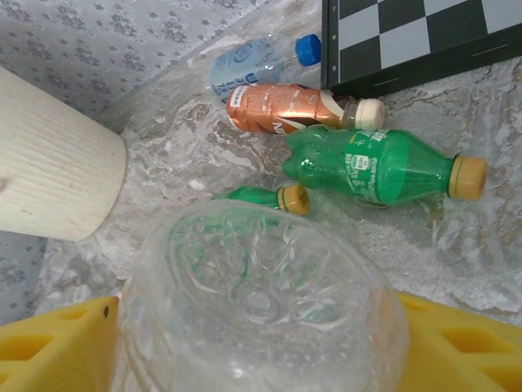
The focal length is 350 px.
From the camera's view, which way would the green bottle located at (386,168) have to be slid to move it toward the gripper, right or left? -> left
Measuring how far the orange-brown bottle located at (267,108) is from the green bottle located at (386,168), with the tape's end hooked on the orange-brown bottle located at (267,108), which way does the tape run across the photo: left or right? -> right
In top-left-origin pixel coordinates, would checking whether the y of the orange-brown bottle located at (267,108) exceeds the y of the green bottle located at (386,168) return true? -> no
